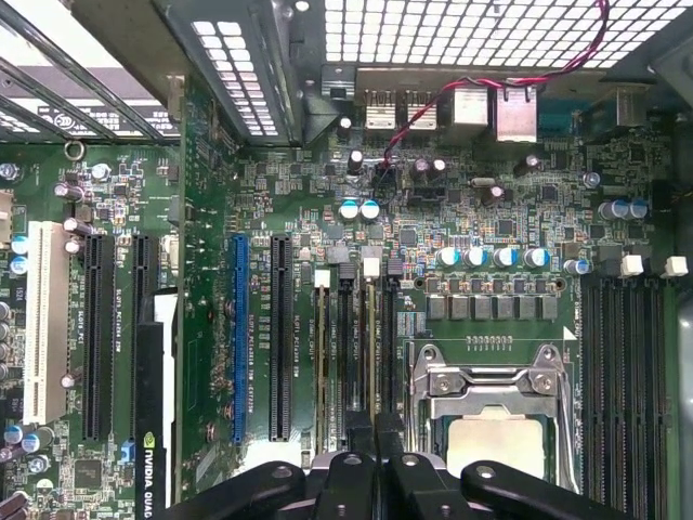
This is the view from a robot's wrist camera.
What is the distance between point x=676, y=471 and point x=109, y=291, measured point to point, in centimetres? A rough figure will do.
27 centimetres
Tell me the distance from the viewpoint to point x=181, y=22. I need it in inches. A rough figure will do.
4 inches
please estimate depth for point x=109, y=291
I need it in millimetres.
192 millimetres
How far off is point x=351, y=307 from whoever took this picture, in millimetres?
194 millimetres
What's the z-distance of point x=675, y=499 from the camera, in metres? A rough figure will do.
0.20 metres
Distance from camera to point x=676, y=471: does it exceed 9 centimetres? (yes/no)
yes
